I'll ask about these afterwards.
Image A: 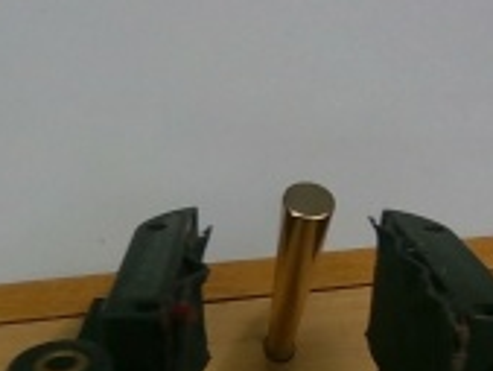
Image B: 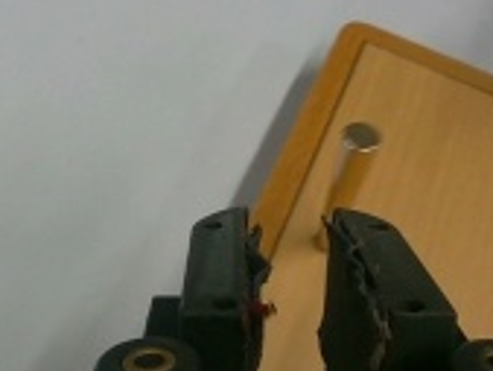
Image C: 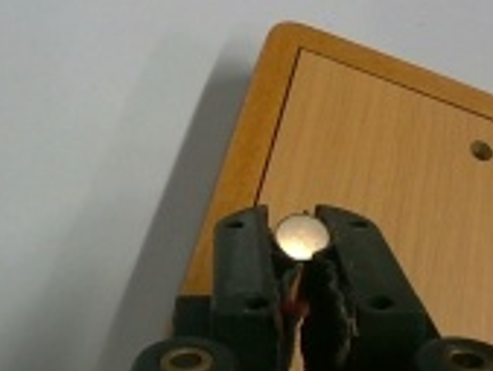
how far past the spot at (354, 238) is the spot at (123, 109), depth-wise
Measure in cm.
Roughly 7 cm.
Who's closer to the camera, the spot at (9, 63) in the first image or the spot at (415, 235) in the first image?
The spot at (415, 235) in the first image is nearer.
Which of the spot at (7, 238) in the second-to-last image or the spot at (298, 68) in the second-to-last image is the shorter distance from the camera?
The nearer one is the spot at (7, 238) in the second-to-last image.
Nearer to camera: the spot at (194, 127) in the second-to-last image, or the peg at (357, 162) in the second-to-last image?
The peg at (357, 162) in the second-to-last image is nearer the lens.
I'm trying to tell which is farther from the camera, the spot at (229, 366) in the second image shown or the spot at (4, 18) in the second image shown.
Looks like the spot at (4, 18) in the second image shown.
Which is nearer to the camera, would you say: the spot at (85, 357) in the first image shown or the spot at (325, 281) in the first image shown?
Going with the spot at (85, 357) in the first image shown.
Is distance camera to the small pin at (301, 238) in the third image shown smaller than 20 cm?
Yes
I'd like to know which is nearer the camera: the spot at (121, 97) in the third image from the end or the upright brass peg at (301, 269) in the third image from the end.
Should be the upright brass peg at (301, 269) in the third image from the end.
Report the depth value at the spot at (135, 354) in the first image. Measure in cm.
Roughly 7 cm.
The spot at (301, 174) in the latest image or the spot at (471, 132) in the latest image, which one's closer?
The spot at (301, 174) in the latest image is nearer the lens.
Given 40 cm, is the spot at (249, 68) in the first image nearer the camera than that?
Yes
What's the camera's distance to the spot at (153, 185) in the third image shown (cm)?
Around 15 cm.
